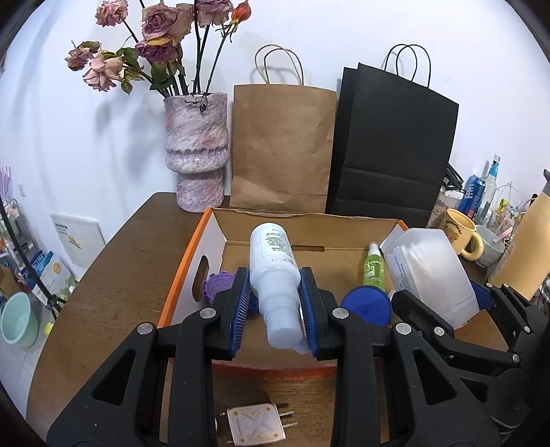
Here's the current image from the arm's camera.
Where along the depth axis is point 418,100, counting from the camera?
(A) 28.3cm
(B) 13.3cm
A
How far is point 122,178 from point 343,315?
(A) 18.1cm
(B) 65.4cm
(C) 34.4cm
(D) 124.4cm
B
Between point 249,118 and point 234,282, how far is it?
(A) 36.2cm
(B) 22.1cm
A
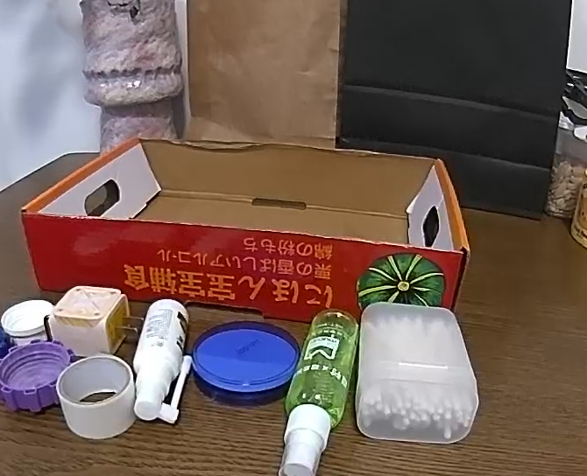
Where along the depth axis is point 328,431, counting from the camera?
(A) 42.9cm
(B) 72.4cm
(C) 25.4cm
C
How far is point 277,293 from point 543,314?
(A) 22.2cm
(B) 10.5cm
A
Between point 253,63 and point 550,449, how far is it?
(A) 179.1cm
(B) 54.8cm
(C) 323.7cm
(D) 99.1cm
B
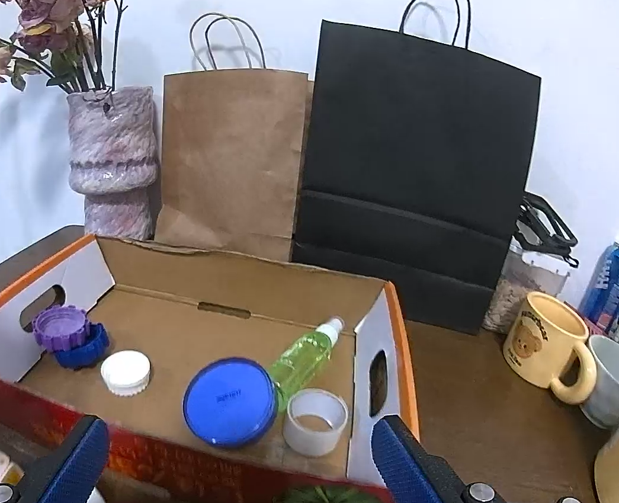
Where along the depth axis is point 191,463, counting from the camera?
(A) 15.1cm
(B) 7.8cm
A
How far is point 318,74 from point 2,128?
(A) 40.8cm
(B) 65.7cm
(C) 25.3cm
B
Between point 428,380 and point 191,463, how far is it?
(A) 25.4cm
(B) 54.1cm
A
